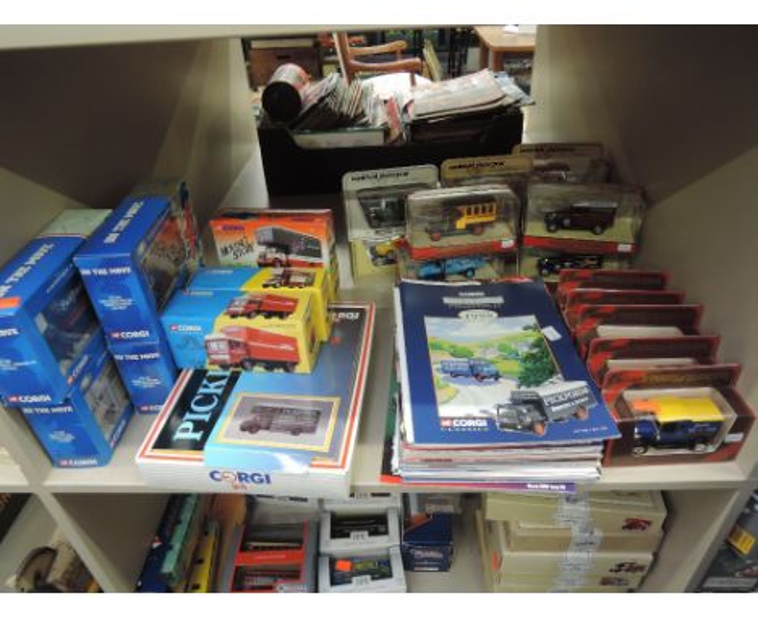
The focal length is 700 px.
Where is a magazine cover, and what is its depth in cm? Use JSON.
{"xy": [493, 368], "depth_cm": 68.9}
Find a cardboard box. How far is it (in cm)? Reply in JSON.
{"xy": [256, 456], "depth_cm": 63.8}
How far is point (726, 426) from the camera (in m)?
0.625
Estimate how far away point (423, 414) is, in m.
0.650
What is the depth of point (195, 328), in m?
0.698
